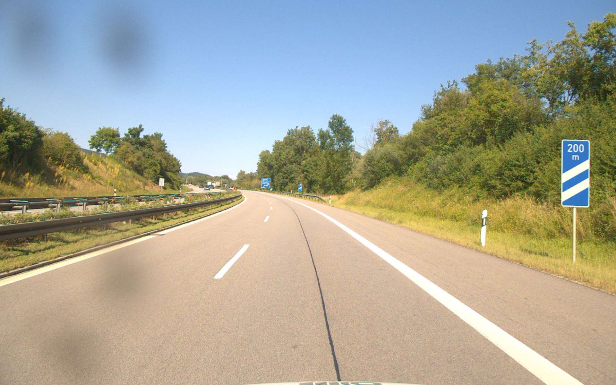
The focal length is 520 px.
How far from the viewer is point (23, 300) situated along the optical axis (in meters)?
7.34

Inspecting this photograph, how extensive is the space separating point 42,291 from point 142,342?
3704 mm

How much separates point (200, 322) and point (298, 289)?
92.9 inches

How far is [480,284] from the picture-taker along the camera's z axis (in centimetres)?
857

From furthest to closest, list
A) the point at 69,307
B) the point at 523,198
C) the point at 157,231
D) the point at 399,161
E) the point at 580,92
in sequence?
the point at 399,161 > the point at 580,92 > the point at 523,198 > the point at 157,231 > the point at 69,307

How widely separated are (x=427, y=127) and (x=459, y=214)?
27.5m

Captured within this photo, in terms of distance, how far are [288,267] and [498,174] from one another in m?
19.3

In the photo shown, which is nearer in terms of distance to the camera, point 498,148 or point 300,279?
point 300,279

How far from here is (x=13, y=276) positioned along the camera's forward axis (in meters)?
9.38

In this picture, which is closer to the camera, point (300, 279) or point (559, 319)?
point (559, 319)

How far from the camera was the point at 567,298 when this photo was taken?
24.6 feet

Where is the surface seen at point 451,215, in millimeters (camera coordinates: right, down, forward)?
(7804, 1421, 29141)

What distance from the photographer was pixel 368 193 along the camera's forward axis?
2435 inches

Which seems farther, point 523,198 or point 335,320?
point 523,198

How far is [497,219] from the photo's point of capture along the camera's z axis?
21.9 meters

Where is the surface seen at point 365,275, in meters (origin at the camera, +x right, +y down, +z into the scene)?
(0.96, 1.51, 9.50)

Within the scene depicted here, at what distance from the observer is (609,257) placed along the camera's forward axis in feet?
43.1

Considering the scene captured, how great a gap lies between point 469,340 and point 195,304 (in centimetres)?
362

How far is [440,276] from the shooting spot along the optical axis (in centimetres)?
942

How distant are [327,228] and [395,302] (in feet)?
46.1

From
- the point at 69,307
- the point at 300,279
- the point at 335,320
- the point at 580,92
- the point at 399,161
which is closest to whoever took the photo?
the point at 335,320

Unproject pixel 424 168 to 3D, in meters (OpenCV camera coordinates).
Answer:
(10.10, -1.84, 47.05)

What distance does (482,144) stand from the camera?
38023 mm
